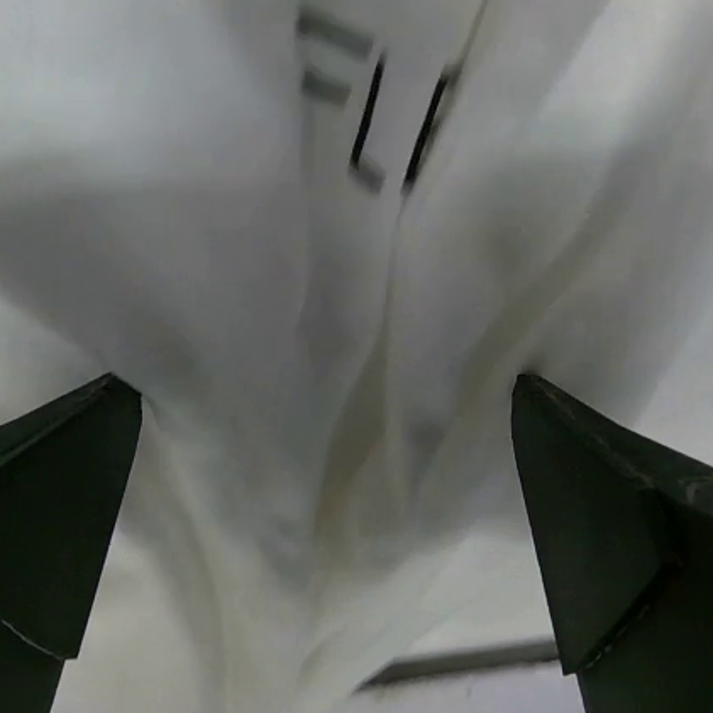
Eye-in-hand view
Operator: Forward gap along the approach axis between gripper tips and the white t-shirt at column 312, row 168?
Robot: Around 1.7 centimeters
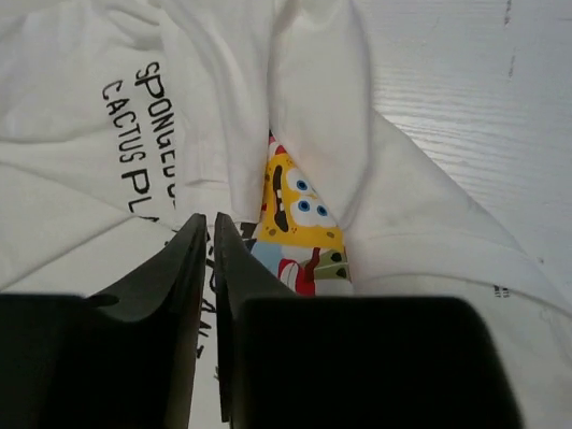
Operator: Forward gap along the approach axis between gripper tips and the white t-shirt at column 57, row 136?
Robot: Around 18.1 centimeters
